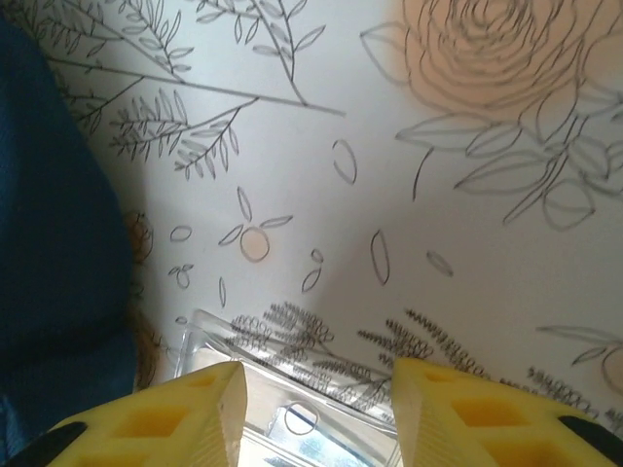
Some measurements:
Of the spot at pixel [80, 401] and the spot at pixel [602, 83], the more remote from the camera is the spot at pixel [80, 401].
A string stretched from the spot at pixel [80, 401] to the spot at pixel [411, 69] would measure 4.4 inches.
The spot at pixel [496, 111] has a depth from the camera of 3.1 inches.
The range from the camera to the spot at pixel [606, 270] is 2.9 inches.
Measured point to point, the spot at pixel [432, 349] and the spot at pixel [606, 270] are 1.5 inches apart.
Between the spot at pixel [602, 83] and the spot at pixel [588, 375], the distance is 2.3 inches.
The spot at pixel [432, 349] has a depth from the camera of 3.5 inches.
